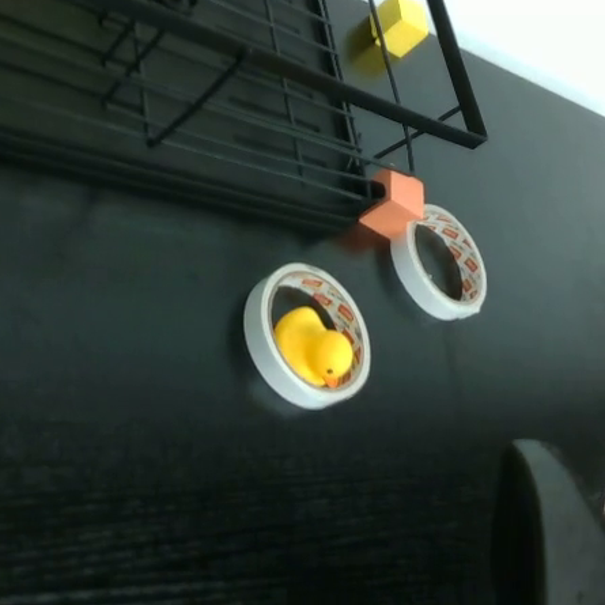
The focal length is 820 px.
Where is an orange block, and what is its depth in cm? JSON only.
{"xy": [396, 200], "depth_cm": 63.0}
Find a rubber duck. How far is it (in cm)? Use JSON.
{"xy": [314, 344], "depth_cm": 52.6}
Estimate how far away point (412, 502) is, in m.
0.552
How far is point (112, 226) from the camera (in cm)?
49.7
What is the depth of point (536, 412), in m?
0.690
